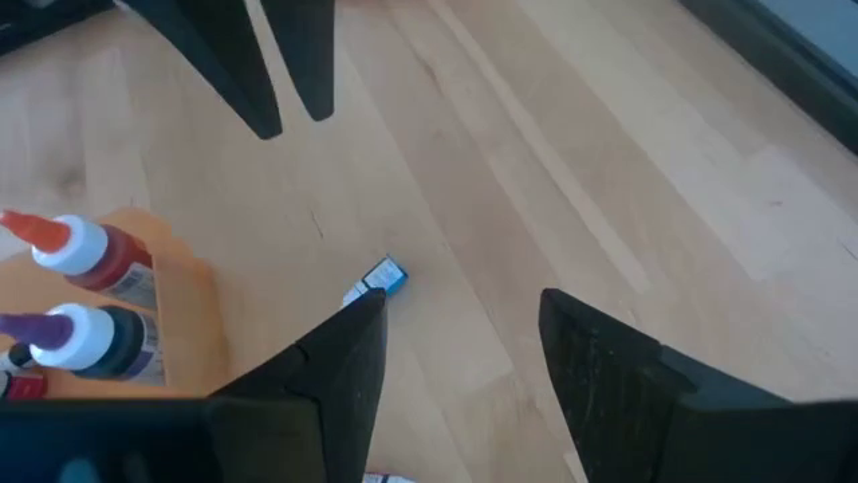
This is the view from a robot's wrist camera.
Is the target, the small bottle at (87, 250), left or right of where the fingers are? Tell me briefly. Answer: That's left.
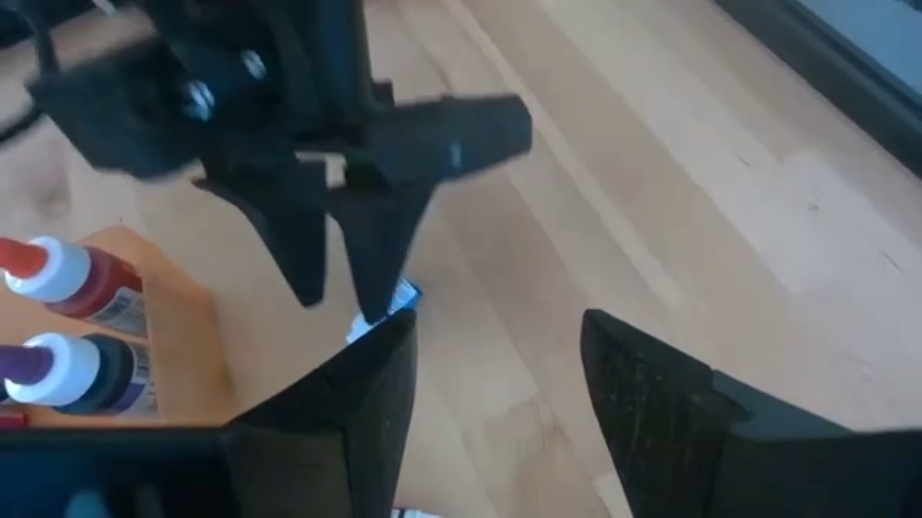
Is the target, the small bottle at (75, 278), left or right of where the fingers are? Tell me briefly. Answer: That's left.
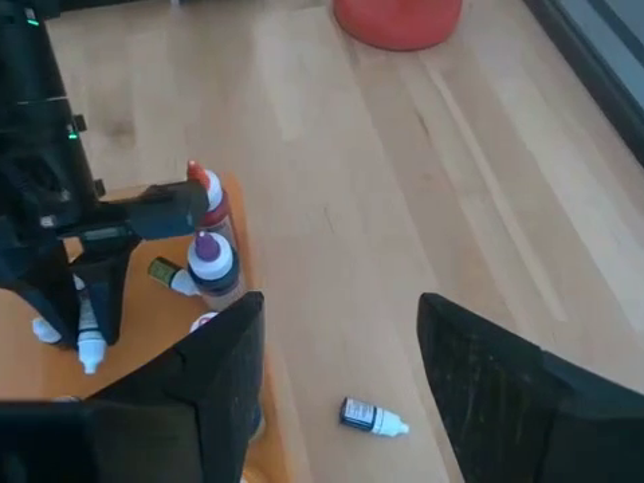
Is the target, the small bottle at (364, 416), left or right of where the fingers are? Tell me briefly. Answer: That's right.
